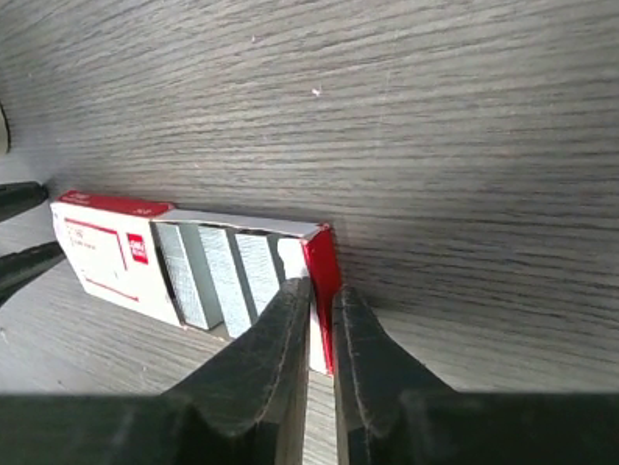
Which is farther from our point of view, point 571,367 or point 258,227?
point 258,227

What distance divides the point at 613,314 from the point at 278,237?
0.250 feet

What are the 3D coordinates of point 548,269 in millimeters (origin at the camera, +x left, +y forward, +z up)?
(-44, 111, -7)

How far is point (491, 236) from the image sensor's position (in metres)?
0.117

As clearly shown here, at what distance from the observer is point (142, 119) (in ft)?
0.614

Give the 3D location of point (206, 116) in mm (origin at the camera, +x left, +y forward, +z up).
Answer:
(28, 165, 31)

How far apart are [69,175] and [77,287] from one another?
0.065m

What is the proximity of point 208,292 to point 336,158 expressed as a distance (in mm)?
65

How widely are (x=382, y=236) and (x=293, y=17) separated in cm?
5.1

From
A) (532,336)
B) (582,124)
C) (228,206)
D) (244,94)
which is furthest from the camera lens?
(228,206)

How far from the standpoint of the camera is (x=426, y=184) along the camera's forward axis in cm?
12.3

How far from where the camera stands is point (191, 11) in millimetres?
152

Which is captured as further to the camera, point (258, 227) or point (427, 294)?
point (258, 227)

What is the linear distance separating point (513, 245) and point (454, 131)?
0.024 metres

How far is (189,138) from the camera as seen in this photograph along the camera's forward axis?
17.4 cm

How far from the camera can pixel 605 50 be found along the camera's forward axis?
9.0cm

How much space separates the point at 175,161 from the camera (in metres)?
0.184

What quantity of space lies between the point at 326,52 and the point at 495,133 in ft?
0.134

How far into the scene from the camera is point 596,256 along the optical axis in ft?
0.339

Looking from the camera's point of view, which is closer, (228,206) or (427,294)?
(427,294)

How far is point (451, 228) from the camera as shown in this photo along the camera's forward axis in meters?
0.123

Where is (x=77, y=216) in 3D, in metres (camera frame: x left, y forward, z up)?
(0.082, 0.218, 0.006)

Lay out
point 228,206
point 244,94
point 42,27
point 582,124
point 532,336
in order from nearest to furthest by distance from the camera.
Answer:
point 582,124 → point 532,336 → point 244,94 → point 228,206 → point 42,27
